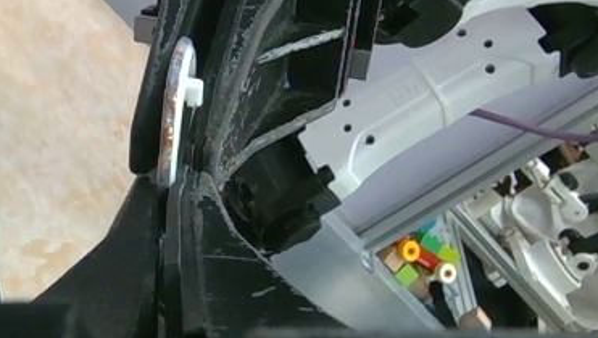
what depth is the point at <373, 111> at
Roughly 54.7 cm from the viewpoint.

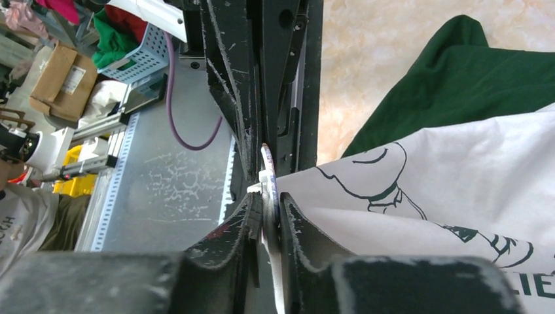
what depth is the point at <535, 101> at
Roughly 26.4 cm from the viewpoint.

